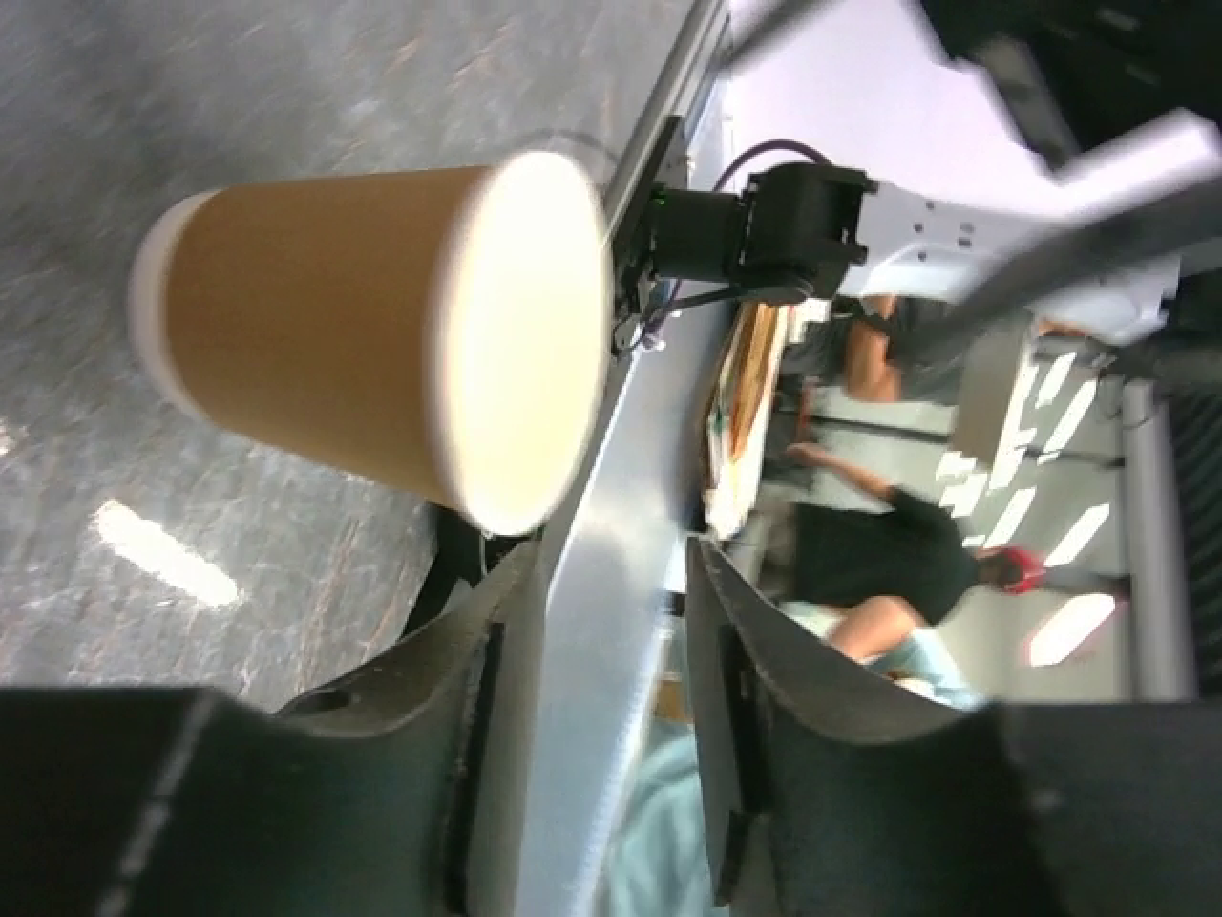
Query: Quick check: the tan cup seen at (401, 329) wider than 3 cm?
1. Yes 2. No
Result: 1.
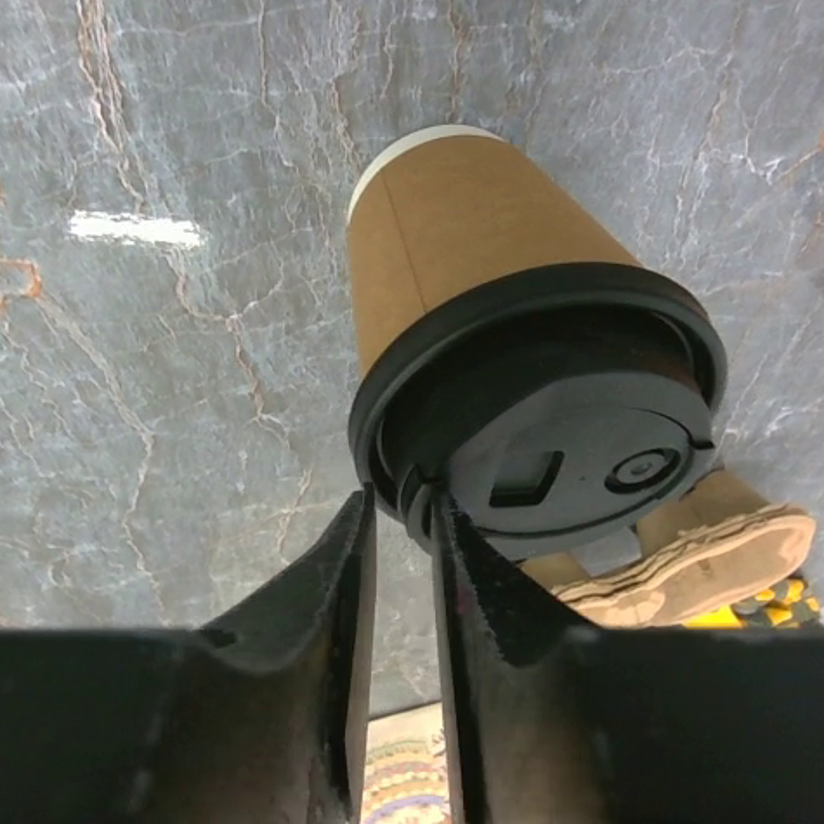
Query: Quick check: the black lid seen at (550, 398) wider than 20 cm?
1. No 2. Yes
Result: 1.
